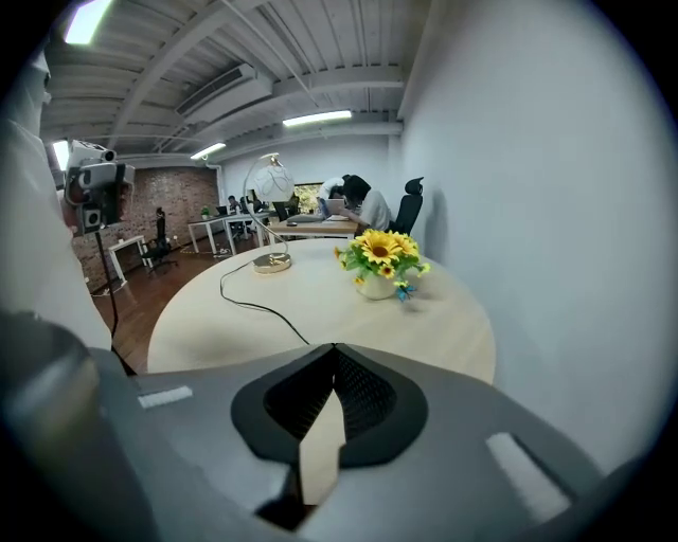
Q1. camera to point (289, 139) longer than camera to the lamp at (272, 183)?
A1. Yep

